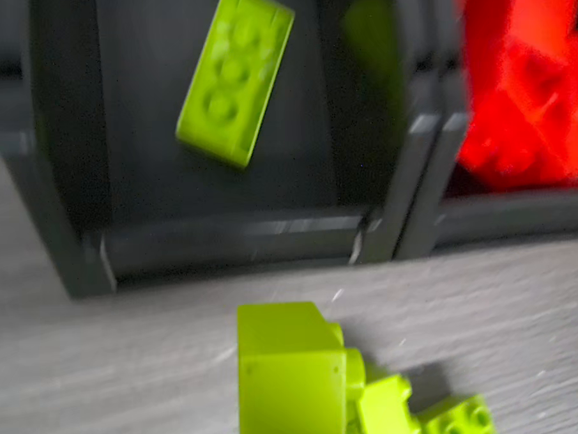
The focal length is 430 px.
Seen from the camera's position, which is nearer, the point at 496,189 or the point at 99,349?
the point at 99,349

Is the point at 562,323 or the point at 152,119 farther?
the point at 562,323

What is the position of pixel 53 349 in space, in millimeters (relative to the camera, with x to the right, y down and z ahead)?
(-95, 51, 174)

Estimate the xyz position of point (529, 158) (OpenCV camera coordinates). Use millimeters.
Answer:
(102, -23, 181)

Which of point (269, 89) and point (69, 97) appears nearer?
point (69, 97)

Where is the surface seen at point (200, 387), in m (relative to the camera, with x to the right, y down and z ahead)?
(-0.038, 0.069, 0.183)

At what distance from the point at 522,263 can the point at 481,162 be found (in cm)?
6.7

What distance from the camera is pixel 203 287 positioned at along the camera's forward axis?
18.8cm

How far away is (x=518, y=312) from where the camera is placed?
0.712 feet

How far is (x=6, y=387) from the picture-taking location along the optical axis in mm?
169

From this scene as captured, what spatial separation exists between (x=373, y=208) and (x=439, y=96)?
0.141ft

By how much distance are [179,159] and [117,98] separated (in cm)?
3.5

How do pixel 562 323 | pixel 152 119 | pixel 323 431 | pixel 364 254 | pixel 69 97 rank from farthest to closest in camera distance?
pixel 562 323, pixel 152 119, pixel 364 254, pixel 69 97, pixel 323 431

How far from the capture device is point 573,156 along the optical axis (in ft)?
0.627

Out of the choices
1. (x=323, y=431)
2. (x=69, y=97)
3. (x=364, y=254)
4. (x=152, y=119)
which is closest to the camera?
(x=323, y=431)

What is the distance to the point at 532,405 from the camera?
0.212 m

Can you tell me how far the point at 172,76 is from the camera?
195 millimetres

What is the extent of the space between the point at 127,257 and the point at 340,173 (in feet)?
0.319

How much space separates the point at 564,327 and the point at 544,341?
1.5 centimetres

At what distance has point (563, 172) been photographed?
18.3cm

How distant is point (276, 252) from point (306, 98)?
81 mm

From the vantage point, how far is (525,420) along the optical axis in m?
0.210

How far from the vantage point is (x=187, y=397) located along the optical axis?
18.1cm
